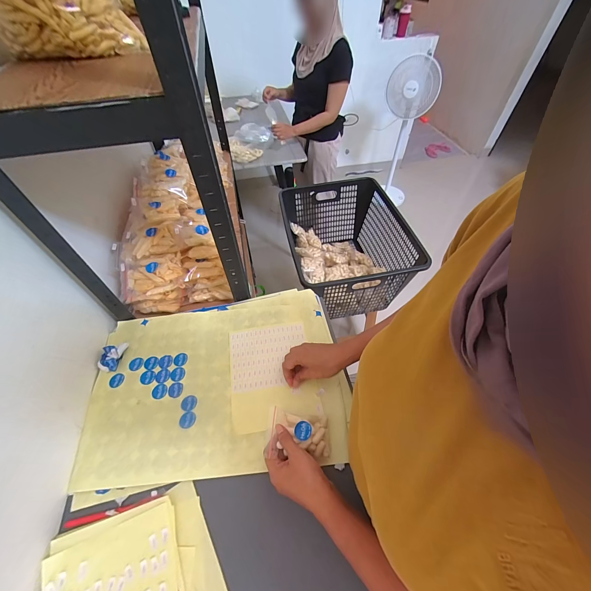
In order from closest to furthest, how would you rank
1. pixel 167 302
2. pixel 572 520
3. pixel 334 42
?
pixel 572 520 → pixel 167 302 → pixel 334 42

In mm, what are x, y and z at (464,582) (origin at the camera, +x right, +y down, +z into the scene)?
(109, 186, 172)

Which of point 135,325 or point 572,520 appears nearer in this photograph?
point 572,520

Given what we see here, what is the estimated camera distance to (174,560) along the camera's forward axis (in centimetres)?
36.2

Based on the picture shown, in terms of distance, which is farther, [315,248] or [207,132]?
[315,248]

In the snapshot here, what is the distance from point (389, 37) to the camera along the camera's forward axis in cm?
169.6

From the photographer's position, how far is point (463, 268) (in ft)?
0.806

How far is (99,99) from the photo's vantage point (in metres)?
0.303

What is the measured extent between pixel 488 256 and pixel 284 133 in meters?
1.251

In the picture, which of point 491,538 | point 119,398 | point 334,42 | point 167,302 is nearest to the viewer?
point 491,538

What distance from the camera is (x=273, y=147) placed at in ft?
4.069

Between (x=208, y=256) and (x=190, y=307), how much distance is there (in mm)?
138

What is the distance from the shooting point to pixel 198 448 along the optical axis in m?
0.444

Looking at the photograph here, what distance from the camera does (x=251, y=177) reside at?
81.68 inches

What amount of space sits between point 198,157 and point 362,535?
1.741 feet

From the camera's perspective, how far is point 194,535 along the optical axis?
38.3 cm

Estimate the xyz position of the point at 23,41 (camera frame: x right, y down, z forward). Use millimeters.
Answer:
(-388, -363, 378)

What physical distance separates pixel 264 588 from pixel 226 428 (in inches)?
8.29

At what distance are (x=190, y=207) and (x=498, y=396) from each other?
2.435 feet

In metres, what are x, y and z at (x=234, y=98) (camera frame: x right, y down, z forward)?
(-0.396, -1.275, 1.713)

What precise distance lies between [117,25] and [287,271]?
149.9 cm

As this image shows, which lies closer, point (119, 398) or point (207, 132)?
point (207, 132)

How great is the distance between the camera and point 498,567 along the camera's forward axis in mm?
158
